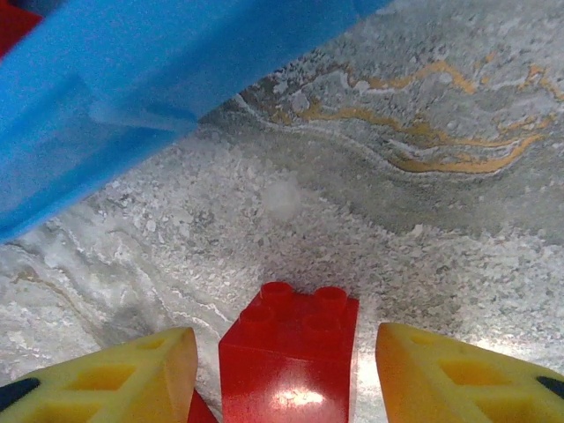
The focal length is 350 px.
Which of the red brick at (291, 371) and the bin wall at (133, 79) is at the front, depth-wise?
The bin wall.

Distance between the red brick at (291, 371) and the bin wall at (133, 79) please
About 0.067 meters.

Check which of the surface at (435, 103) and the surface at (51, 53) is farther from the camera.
The surface at (435, 103).

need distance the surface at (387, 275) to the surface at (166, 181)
About 0.075 meters.

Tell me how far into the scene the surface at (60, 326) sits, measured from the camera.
About 0.141 meters.

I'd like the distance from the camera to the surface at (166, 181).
About 0.113 meters.

